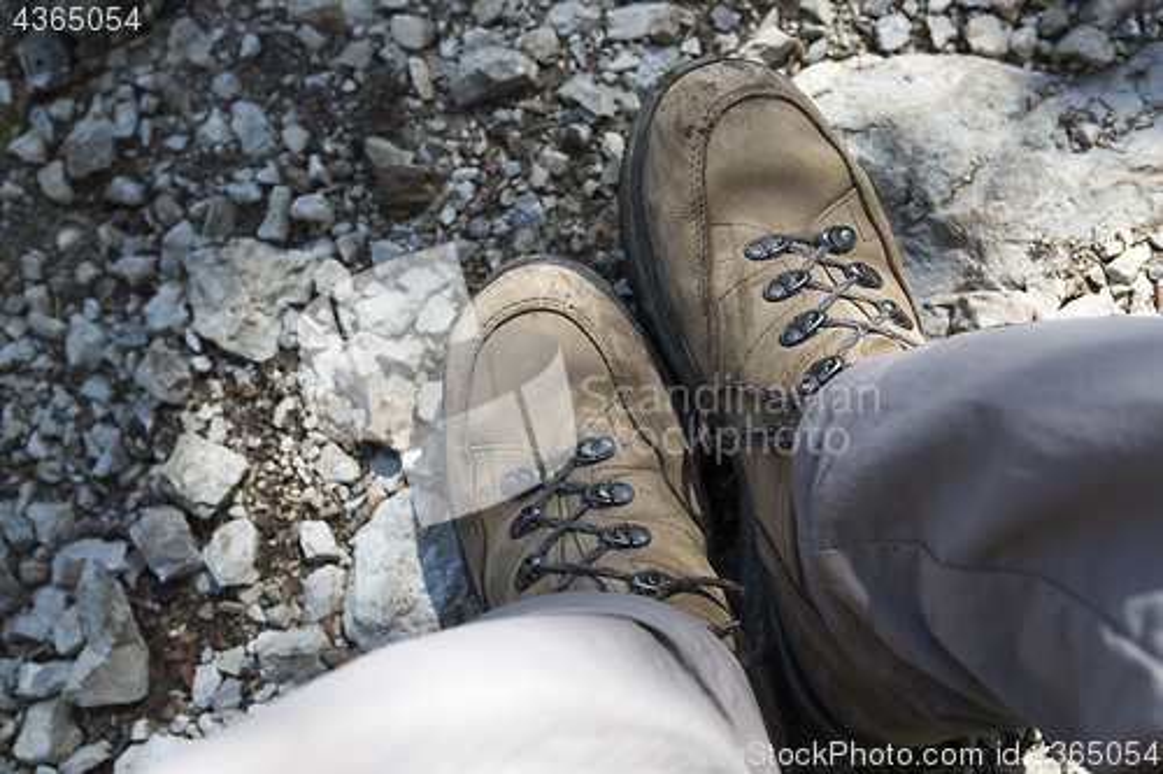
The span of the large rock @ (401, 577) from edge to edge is 73 mm.
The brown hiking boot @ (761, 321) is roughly 121 mm across.
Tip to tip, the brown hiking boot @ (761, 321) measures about 319 mm.
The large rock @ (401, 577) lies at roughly 485 mm from the camera.
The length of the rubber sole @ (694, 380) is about 312 mm.
